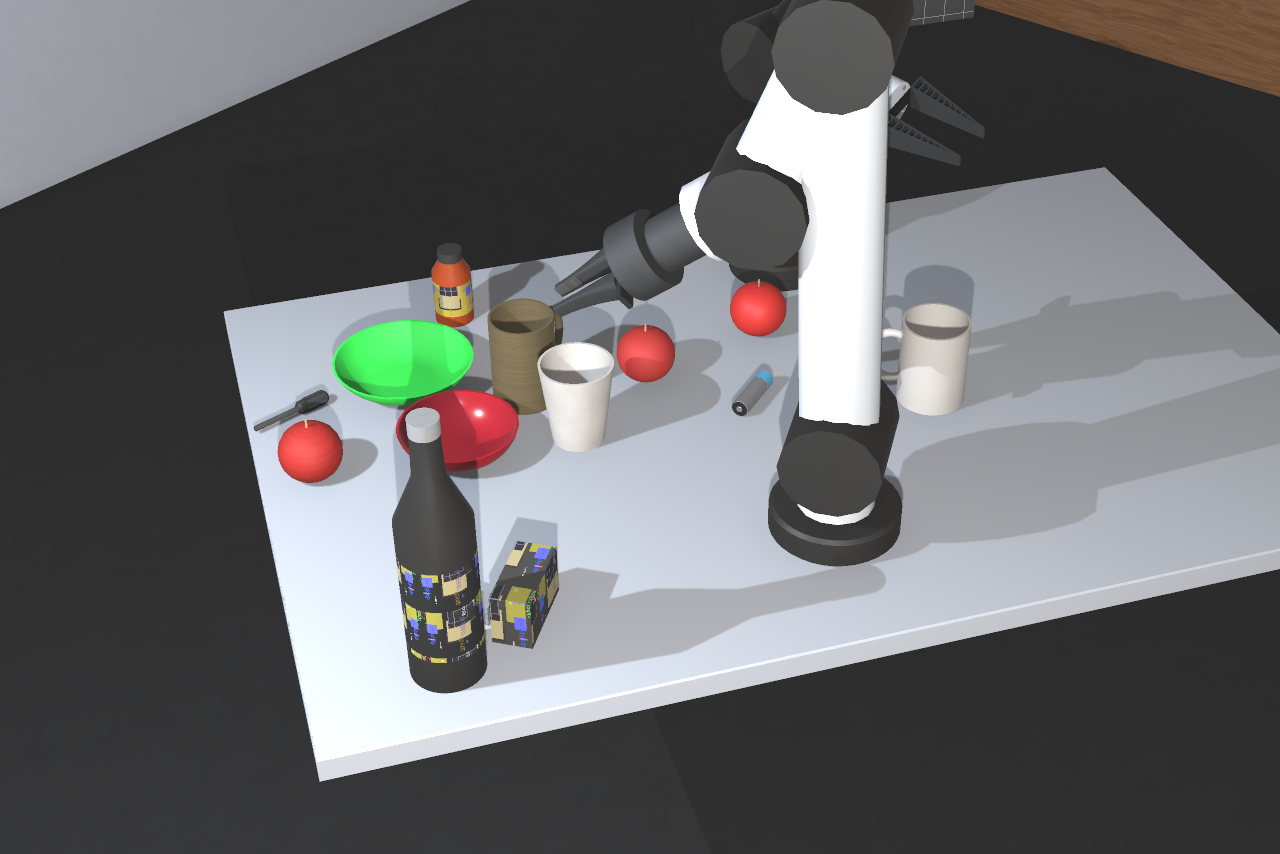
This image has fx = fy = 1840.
Is point (958, 19) less than 2.4 meters from the camera? (Y/N) N
Tell which is farther away: the cup at (577, 393) or point (514, 257). point (514, 257)
The bottle at (452, 287) is how far from the camera? [m] roughly 2.25 meters
Would you say the mug at (931, 358) sits under 3 meters away from the camera? (Y/N) Y
If I'm looking through this camera, how far away is point (458, 269)? [m] roughly 2.25 meters
The bowl at (468, 427) is it farther from camera than point (469, 562)? (Y/N) Y
